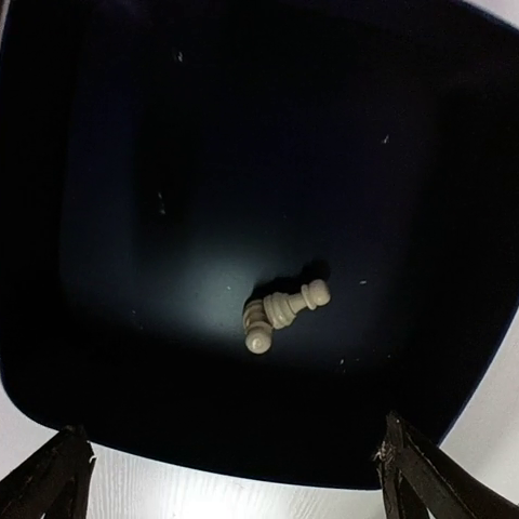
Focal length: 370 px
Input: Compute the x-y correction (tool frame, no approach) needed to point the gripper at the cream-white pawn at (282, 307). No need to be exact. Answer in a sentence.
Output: The in-plane displacement between the gripper axis and the cream-white pawn at (282, 307) amounts to 21 mm right and 2 mm up.
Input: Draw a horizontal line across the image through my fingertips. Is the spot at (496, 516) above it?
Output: No.
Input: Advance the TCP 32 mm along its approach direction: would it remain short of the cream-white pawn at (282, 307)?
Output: yes
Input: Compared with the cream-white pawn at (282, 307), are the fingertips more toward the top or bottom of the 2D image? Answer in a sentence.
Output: The fingertips are nearer the bottom of the 2D image than the cream-white pawn at (282, 307).
